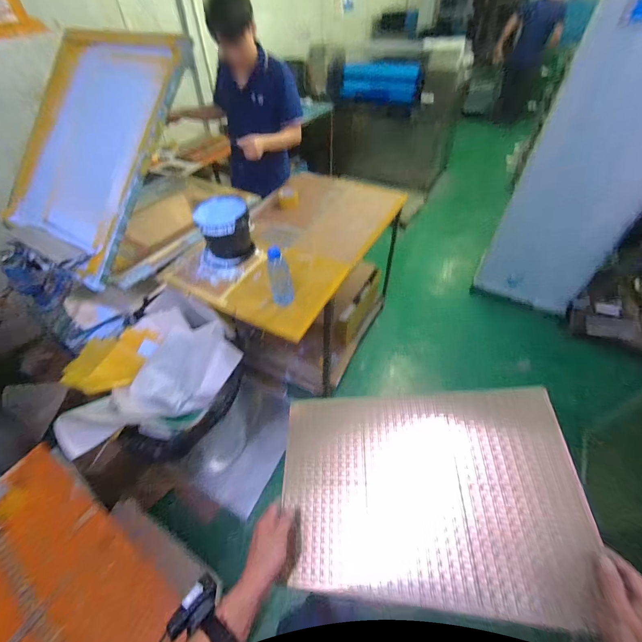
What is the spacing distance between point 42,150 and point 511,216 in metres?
2.489

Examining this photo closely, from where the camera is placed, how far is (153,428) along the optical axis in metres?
1.067

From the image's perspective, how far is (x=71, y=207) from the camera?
1.280 meters

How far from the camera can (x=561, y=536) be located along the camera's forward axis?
18.47 inches

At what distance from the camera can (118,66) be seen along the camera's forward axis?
4.279ft

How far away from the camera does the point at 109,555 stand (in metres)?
0.750

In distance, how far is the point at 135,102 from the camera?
54.84 inches

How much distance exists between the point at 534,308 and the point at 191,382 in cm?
213.6

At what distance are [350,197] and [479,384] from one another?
134.7 cm

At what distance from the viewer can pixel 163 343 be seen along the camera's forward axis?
1319 mm

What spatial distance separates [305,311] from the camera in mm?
1025

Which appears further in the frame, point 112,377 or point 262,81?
point 262,81

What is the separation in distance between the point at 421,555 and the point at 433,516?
58mm

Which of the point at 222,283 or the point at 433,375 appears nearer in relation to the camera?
the point at 222,283

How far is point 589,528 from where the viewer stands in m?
0.461

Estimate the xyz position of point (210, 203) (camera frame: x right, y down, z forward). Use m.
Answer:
(-0.442, -0.470, 1.183)

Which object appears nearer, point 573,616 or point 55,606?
point 573,616

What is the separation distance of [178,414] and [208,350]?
261 mm

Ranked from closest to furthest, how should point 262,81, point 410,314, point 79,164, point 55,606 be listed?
point 55,606 → point 79,164 → point 262,81 → point 410,314

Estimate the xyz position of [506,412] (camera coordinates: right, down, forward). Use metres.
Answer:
(0.318, 0.156, 0.560)

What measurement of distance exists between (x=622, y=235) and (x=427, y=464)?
1741mm

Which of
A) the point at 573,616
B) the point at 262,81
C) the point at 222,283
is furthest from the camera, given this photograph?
the point at 262,81

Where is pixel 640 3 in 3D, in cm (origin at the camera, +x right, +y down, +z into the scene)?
(113.8, -114.1, 110.6)
